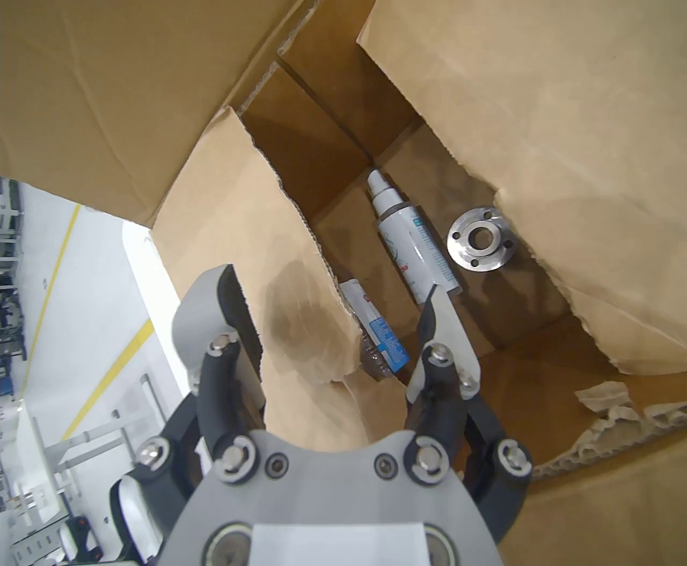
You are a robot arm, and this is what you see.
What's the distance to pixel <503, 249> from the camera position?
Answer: 8.5 in
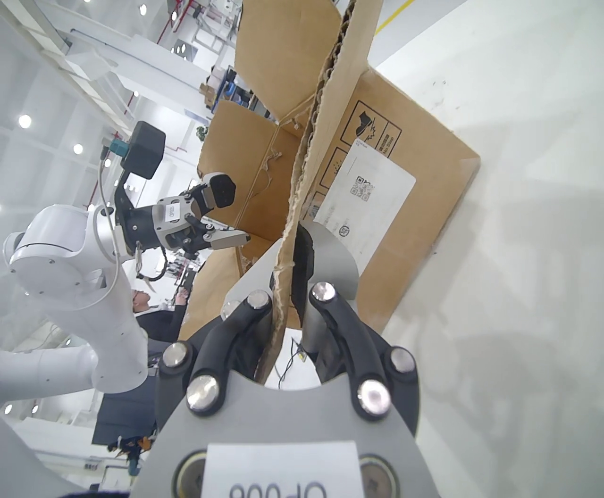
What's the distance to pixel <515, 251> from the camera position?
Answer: 6.7 in
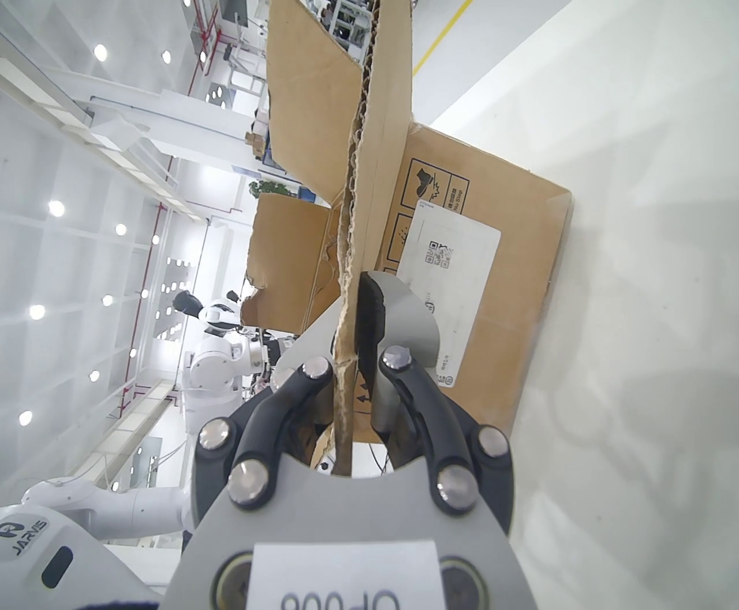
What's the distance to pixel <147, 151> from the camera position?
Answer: 230.3 in
